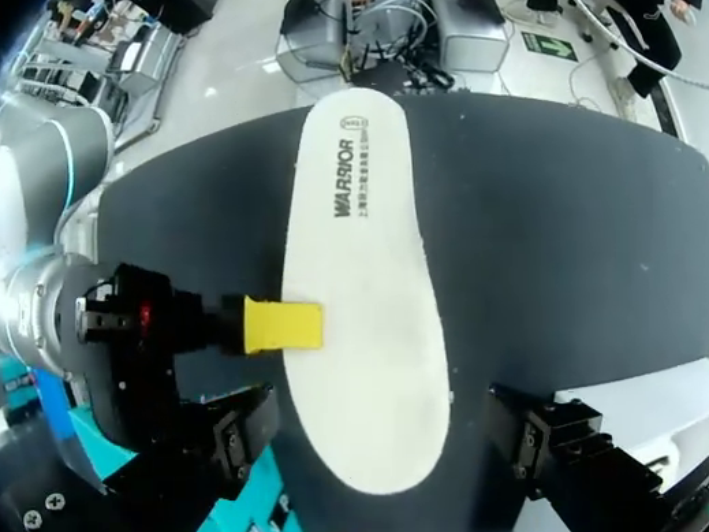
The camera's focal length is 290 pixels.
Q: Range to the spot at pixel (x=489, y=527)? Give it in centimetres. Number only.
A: 28.3
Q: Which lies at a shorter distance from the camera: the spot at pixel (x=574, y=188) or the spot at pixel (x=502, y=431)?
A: spot at pixel (x=502, y=431)
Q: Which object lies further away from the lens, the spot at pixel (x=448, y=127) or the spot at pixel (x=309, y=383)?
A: spot at pixel (x=448, y=127)
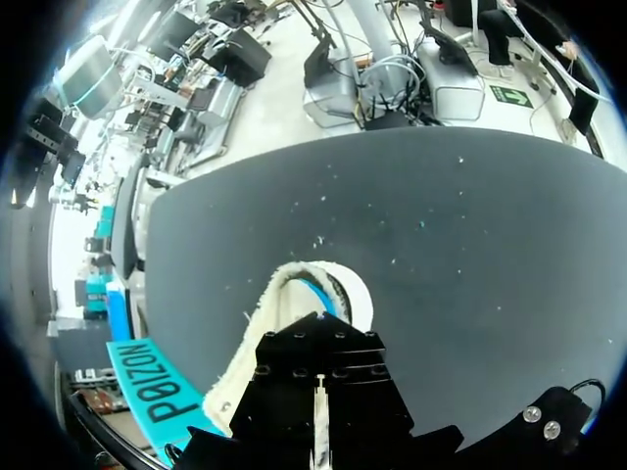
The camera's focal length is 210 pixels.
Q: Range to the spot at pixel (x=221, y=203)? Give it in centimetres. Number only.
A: 25.8
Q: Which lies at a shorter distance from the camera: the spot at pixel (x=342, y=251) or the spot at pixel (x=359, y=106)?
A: spot at pixel (x=342, y=251)
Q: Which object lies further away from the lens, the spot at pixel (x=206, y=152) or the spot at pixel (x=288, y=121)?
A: spot at pixel (x=206, y=152)
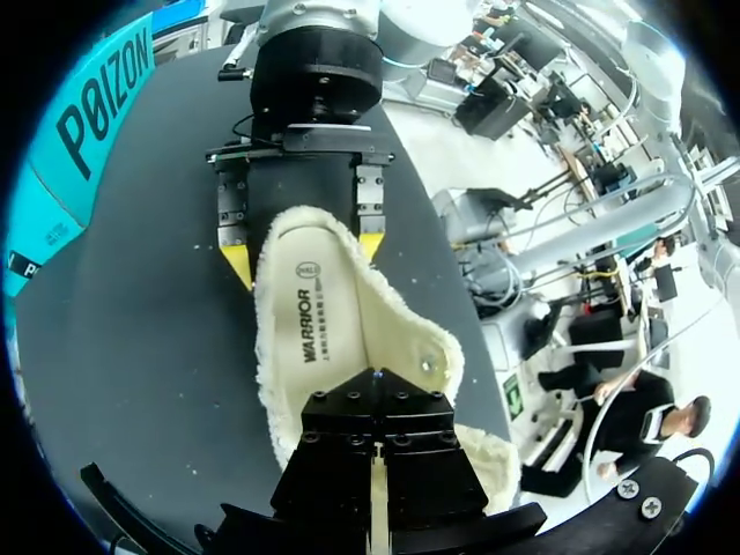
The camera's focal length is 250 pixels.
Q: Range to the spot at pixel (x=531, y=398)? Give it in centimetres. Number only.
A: 131.8
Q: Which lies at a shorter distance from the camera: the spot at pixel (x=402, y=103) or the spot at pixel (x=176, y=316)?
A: spot at pixel (x=176, y=316)
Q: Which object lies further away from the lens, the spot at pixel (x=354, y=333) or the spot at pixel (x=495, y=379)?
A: spot at pixel (x=495, y=379)
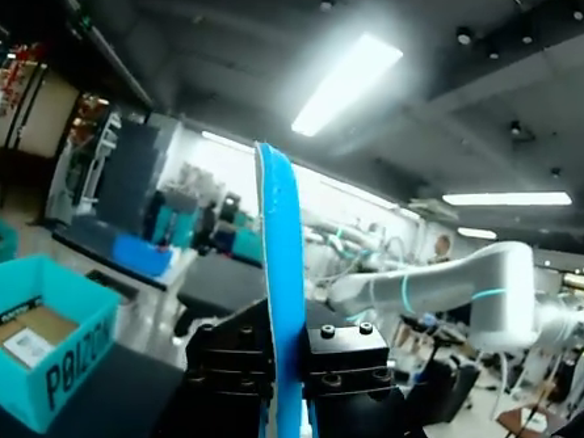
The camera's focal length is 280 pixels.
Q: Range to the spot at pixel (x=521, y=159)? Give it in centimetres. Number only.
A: 271.3
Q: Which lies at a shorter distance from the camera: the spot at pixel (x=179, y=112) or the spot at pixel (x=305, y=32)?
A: spot at pixel (x=305, y=32)
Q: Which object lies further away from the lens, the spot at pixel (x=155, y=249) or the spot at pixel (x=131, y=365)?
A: spot at pixel (x=155, y=249)
